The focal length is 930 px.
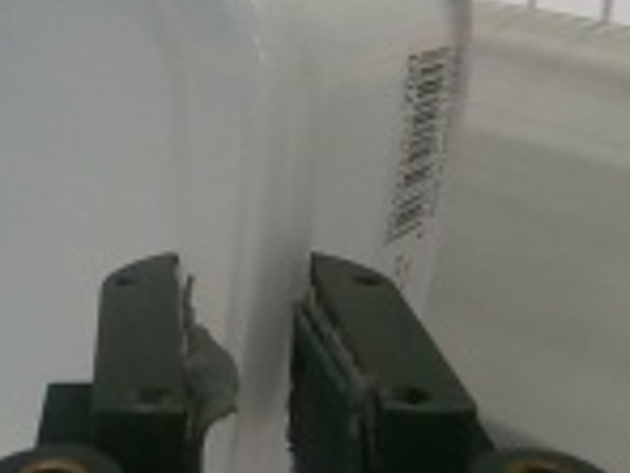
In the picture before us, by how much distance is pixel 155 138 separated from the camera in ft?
0.348

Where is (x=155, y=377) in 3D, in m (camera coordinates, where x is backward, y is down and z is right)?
(-0.076, 0.012, -0.013)

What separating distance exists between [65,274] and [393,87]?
0.054 m

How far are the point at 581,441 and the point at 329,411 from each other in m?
0.145

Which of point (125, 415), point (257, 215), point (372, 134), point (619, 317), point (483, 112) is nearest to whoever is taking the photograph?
point (125, 415)

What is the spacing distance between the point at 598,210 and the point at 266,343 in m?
0.175

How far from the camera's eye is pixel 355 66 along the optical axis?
109 millimetres

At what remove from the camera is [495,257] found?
25.3cm

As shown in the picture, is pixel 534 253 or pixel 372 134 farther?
pixel 534 253

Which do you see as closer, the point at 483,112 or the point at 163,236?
the point at 163,236

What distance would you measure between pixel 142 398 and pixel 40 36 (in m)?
0.062

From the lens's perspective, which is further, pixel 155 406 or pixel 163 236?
pixel 163 236

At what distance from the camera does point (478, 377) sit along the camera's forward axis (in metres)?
0.229

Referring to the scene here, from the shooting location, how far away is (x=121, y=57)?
4.16 inches

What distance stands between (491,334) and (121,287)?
0.516 ft

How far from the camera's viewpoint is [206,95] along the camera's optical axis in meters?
0.098

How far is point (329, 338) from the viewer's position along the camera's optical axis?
0.291 feet

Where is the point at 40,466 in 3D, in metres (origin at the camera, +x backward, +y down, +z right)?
(-0.065, 0.017, -0.020)

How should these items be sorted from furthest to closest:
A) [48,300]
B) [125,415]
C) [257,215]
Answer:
1. [48,300]
2. [257,215]
3. [125,415]

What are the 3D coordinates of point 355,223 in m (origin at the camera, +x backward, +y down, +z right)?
(-0.126, -0.002, 0.005)

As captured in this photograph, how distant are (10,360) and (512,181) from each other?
164 mm

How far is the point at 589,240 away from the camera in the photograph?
25.4 centimetres

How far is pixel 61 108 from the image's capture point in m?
0.119
